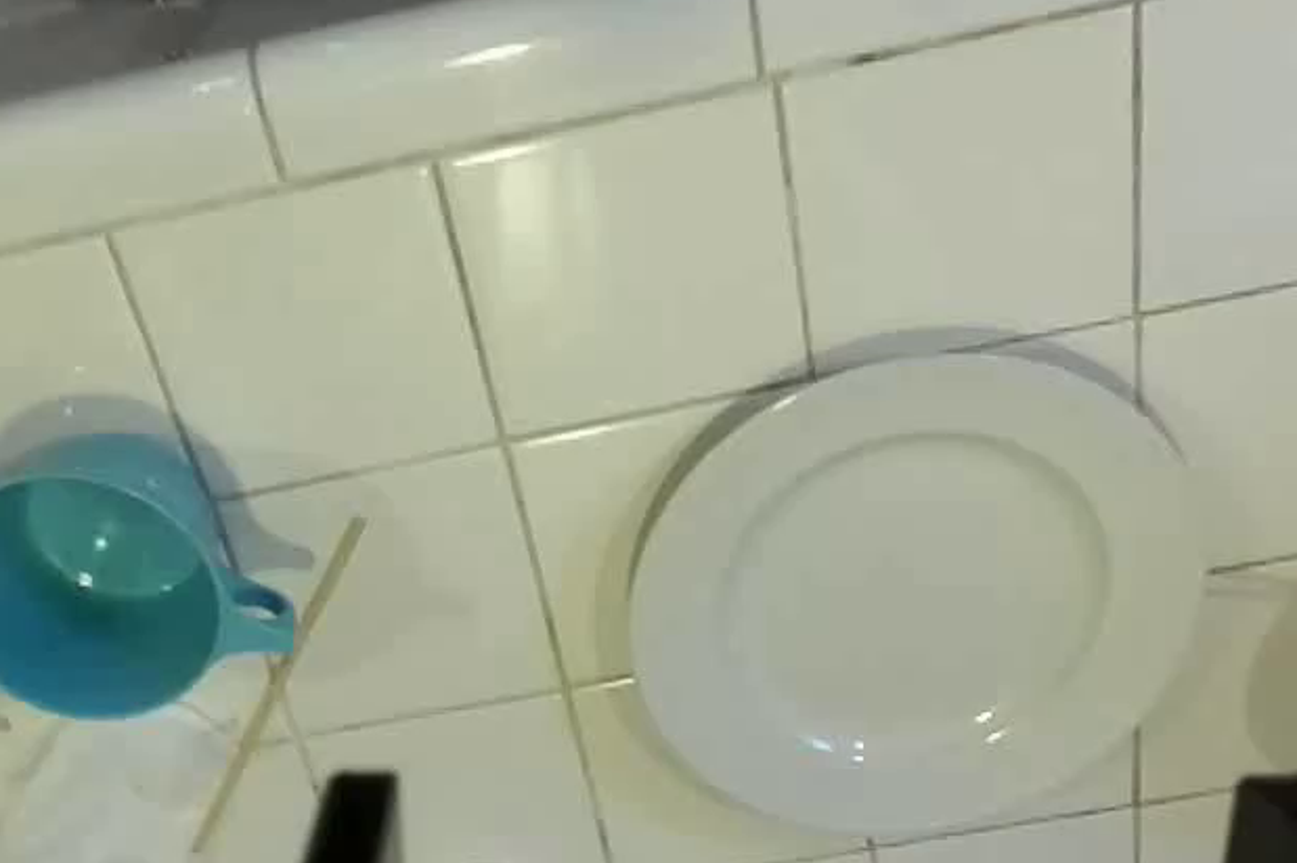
- To pick up the white plate, how wide is it across? A rough figure will do. Spell it out.
- twenty-one centimetres
